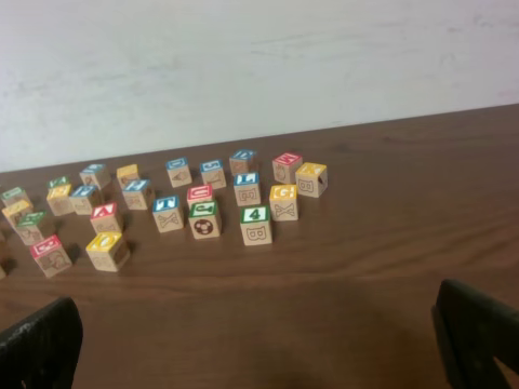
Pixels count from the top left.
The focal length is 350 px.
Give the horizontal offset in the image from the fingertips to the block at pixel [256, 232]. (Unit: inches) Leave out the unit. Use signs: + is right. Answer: +0.3
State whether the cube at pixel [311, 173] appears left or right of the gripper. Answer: right
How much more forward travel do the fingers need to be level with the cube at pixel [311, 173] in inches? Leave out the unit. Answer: 12.8
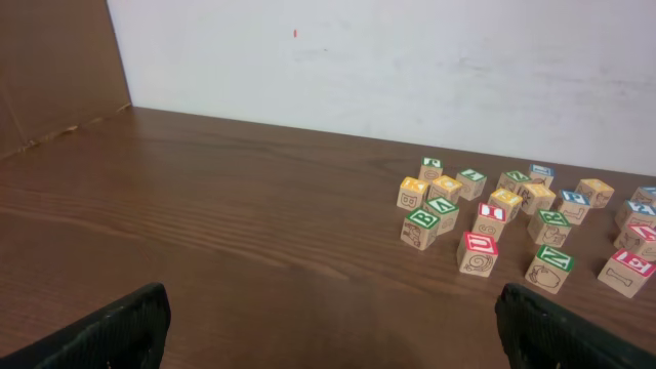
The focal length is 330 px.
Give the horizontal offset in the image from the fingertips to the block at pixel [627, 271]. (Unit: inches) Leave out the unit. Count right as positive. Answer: +11.3
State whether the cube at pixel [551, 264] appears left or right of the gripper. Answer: right
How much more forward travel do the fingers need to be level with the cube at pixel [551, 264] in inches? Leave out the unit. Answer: 7.0
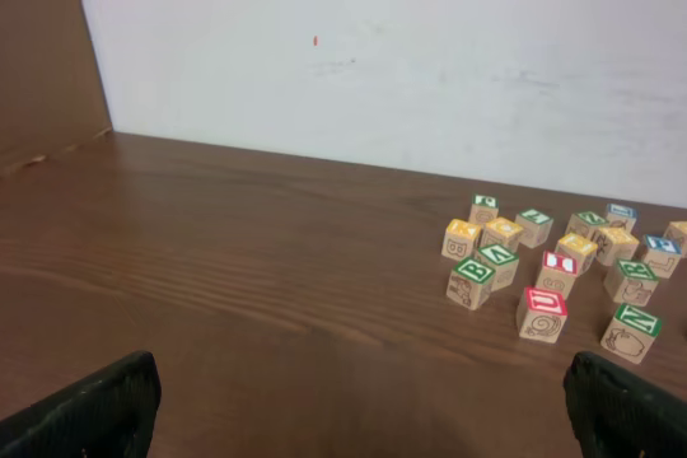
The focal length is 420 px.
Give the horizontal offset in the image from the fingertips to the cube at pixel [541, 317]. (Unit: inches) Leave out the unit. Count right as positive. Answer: +5.7
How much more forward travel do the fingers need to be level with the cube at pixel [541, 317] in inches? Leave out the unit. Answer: 7.5
